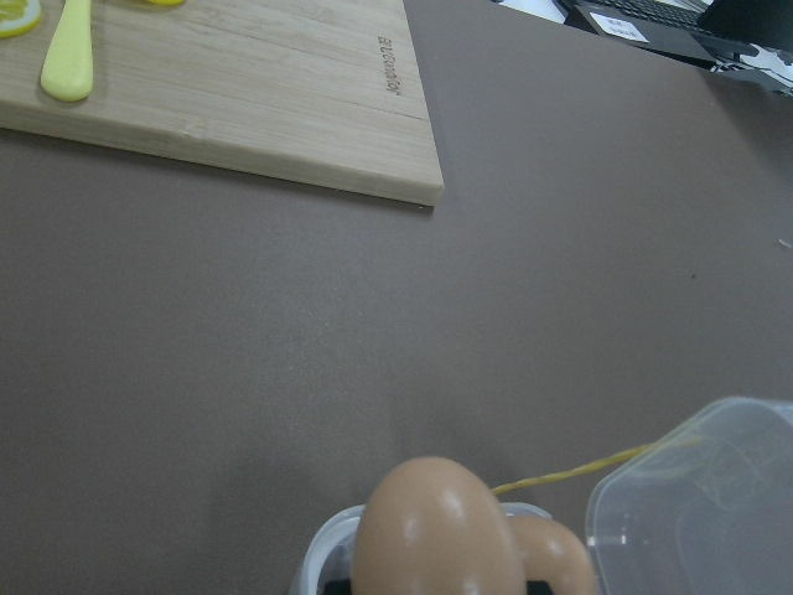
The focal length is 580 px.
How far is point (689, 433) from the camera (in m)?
0.172
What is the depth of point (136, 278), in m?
0.255
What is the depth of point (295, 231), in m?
0.304
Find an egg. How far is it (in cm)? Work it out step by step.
Pixel: (434, 536)
Endpoints: (359, 526), (508, 526)
Span in pixels = 508 − 359 = 149 px
True span ≈ 3.8 cm
Distance = focal length × true span ÷ span in pixels = 580 × 3.8 ÷ 149 = 14.8 cm
